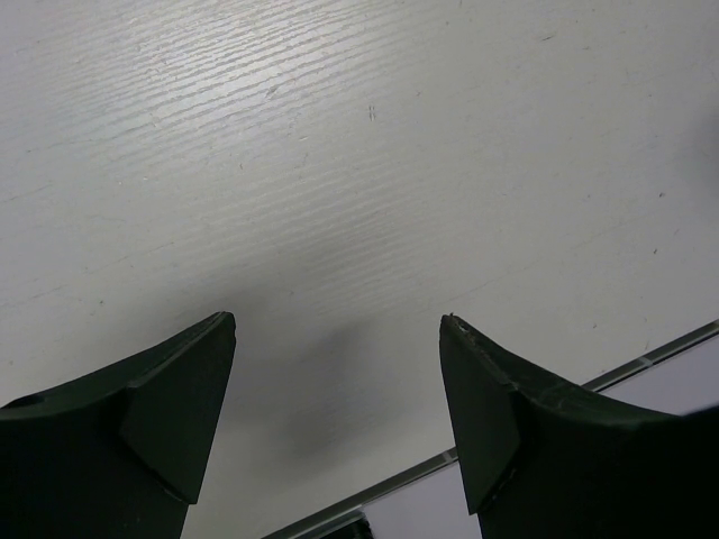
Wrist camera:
the metal strip seen at (629,364) z-depth (cm) ... 29.0
camera-to-pixel (198,213) distance (cm) ... 21.0
pixel (334,61)-to-pixel (510,276) depth gap (cm) ... 4.7
pixel (173,314) or pixel (691,191) nearer camera ... pixel (173,314)
pixel (179,418) camera depth (cm) ... 10.4
